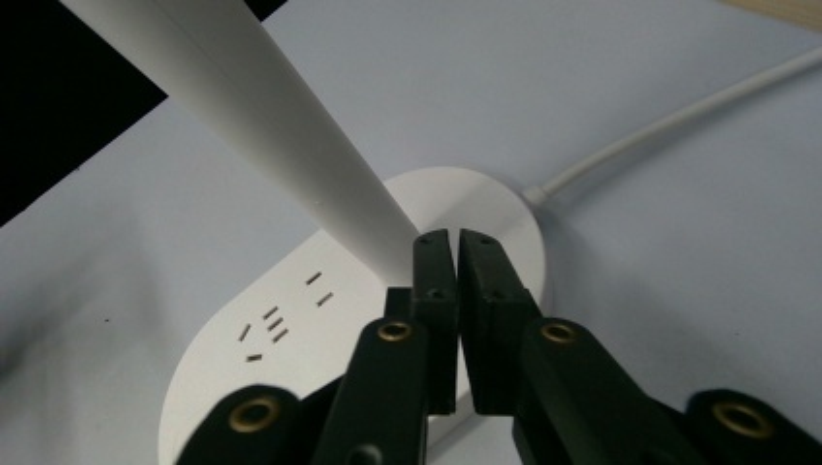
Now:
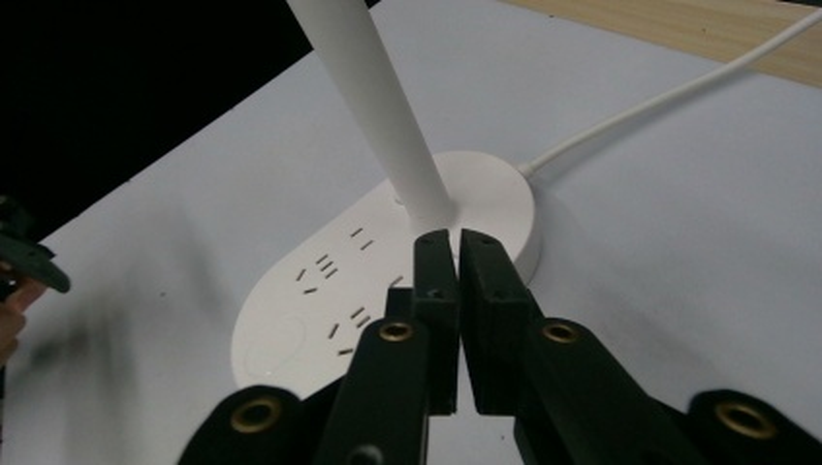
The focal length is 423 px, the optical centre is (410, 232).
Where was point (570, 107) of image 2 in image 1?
[598, 99]
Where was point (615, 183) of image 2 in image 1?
[655, 216]
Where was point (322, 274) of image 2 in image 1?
[270, 335]
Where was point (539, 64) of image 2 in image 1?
[559, 34]
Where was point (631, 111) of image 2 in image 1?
[681, 112]
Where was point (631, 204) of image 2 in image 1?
[675, 251]
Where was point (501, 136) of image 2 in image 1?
[505, 136]
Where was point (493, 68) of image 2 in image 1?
[499, 37]
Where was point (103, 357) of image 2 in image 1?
[40, 395]
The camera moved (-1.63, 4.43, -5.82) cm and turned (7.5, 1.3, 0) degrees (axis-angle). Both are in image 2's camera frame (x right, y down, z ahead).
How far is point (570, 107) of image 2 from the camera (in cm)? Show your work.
In image 1: (598, 99)
Lens distortion: small
Corrected for the turn = (598, 99) rotated by (-7.5, -1.3, 0) degrees = (581, 159)
Disparity in y = 159 − 107 = 52 px
Pixels from centre = 159 − 232 = -73 px
Depth = (focal length × move down − pixels from centre × move ahead) / disparity = (423 × 4.43 − (-73) × (-5.82)) / 52 = (1873.89 − 424.86) / 52 = 1449.03 / 52 = 27.9 cm
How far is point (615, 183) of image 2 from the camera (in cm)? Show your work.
In image 1: (655, 216)
Lens distortion: small
Corrected for the turn = (655, 216) rotated by (-7.5, -1.3, 0) degrees = (643, 271)
Disparity in y = 271 − 183 = 88 px
Pixels from centre = 271 − 232 = 39 px
Depth = (focal length × move down − pixels from centre × move ahead) / disparity = (423 × 4.43 − 39 × (-5.82)) / 88 = (1873.89 − (-226.98)) / 88 = 2100.87 / 88 = 23.9 cm
